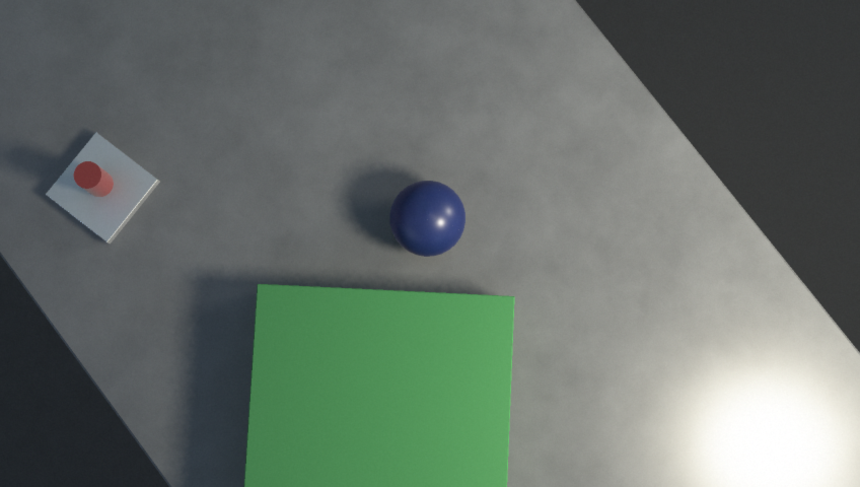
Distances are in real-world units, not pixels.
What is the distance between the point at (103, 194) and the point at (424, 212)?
About 29.0 cm.
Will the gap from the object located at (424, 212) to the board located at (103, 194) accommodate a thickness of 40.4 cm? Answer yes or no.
No.
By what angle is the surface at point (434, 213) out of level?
About 10 deg.
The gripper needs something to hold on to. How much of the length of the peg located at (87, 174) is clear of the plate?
About 4.4 cm.
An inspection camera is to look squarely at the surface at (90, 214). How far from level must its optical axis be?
About 90 deg.
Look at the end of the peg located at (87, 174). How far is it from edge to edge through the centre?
About 2.4 cm.
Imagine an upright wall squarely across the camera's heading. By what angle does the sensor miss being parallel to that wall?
About 82 deg.
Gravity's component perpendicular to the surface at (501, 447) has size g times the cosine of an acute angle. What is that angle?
About 0 deg.
